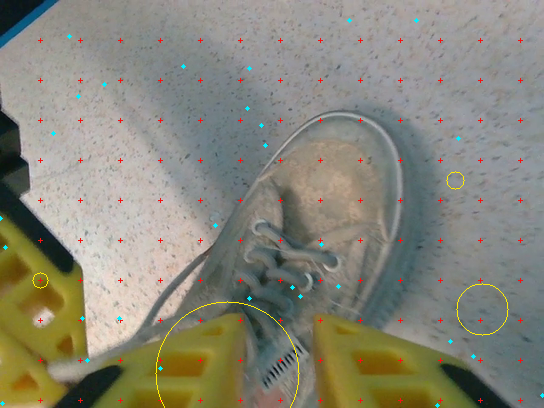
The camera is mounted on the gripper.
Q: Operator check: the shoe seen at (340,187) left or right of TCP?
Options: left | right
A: right
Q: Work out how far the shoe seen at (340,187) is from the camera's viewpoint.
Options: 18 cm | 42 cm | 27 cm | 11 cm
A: 18 cm
